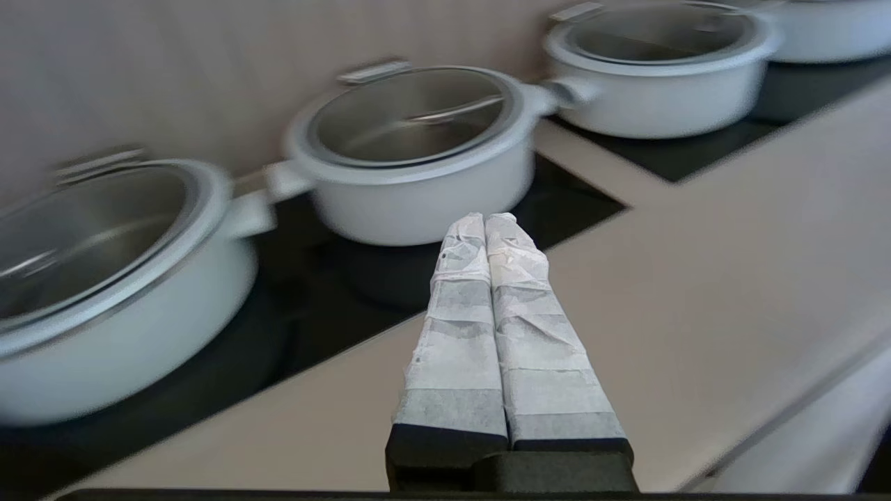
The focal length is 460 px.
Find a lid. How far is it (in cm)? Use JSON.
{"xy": [428, 112], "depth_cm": 75.7}
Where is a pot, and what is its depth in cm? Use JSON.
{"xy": [660, 63], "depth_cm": 63.5}
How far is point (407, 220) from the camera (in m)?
0.556
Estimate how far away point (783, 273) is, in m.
0.491
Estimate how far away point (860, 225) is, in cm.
52.6
